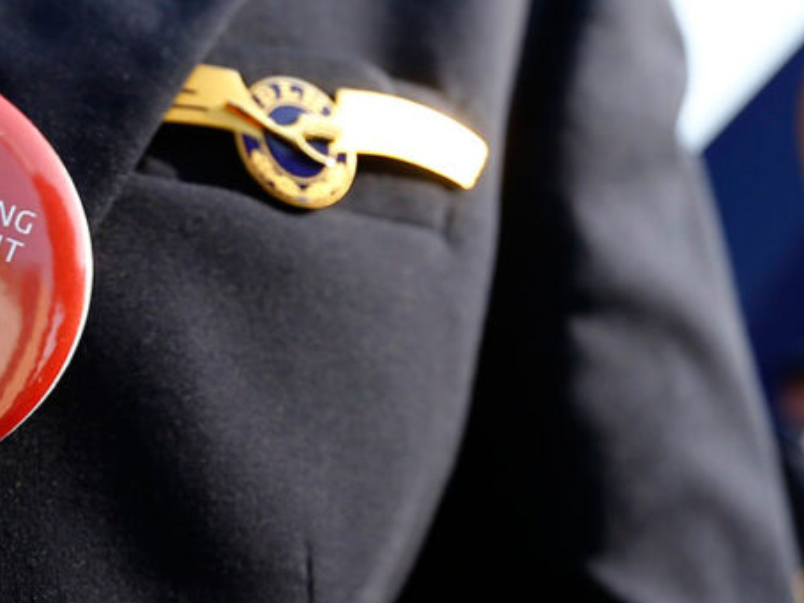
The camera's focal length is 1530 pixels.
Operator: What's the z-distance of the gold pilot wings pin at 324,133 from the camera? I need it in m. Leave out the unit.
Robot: 0.253
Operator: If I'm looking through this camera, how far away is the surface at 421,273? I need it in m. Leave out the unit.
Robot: 0.263
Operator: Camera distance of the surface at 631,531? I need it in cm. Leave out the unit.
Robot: 26.9
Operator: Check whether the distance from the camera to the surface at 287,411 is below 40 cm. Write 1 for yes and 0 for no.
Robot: 1
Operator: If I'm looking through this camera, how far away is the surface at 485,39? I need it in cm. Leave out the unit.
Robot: 27.4
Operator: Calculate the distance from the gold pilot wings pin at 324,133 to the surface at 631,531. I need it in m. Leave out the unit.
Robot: 0.087
